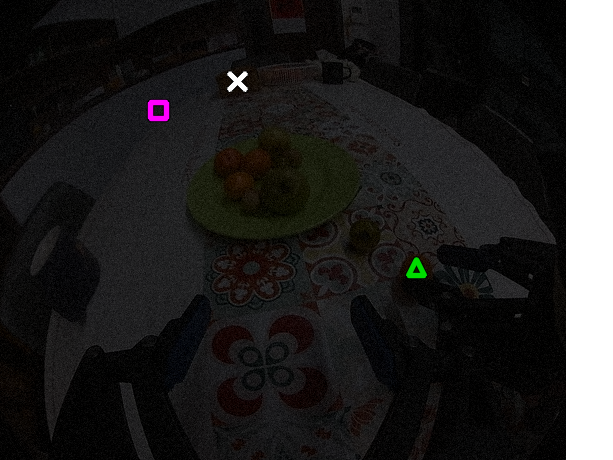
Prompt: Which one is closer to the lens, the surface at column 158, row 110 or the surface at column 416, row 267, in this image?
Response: Of the surface at column 158, row 110 and the surface at column 416, row 267, the one in front from the camera's view is the surface at column 416, row 267.

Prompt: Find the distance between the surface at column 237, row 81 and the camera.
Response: From where the picture was taken, the surface at column 237, row 81 is about 64.2 cm away.

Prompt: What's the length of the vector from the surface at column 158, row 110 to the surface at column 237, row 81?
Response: distance from the surface at column 158, row 110 to the surface at column 237, row 81 is roughly 133.4 cm

